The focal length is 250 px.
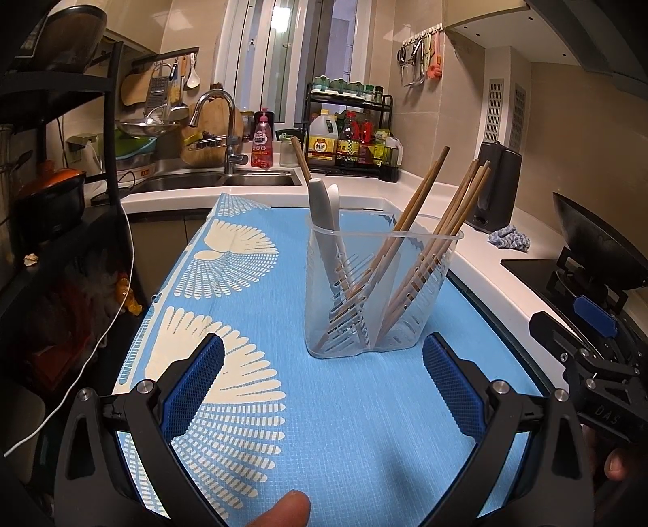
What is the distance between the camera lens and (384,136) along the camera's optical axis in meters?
1.016

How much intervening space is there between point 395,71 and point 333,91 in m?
0.363

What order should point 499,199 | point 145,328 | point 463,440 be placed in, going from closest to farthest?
point 463,440 → point 145,328 → point 499,199

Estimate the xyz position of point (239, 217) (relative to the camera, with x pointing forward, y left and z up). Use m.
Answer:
(0.555, 0.198, 0.109)

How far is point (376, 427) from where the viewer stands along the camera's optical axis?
19.2 cm

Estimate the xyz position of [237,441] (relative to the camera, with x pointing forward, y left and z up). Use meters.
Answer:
(0.165, 0.076, -0.154)

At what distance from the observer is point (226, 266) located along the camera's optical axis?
395 mm

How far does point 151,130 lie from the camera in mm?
736

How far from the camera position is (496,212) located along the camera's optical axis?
0.531m

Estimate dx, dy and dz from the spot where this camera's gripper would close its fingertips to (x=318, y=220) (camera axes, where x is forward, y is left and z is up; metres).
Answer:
(0.071, 0.004, 0.070)

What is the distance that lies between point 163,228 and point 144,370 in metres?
0.564

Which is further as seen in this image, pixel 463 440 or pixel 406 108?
pixel 406 108

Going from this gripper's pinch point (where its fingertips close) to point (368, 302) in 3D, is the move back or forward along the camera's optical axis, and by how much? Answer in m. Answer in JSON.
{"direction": "forward", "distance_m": 0.110}

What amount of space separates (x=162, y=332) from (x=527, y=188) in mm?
1151

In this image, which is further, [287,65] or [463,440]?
[287,65]

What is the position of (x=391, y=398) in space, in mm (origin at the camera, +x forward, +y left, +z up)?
(222, -69, -138)

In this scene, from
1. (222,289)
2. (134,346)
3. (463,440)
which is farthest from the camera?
(222,289)

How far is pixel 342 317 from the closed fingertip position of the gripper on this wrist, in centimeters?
11.8

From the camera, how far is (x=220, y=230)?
489 millimetres

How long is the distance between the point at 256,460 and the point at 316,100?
1.187 metres

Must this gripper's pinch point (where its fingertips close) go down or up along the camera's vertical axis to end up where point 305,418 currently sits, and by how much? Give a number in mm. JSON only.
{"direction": "down", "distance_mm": 108}

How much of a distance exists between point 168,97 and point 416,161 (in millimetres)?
1181

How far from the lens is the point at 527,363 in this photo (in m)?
0.246

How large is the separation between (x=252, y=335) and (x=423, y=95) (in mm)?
1015

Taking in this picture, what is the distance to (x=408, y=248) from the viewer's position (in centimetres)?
21.6

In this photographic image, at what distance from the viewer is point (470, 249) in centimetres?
45.1

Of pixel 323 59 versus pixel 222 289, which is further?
pixel 323 59
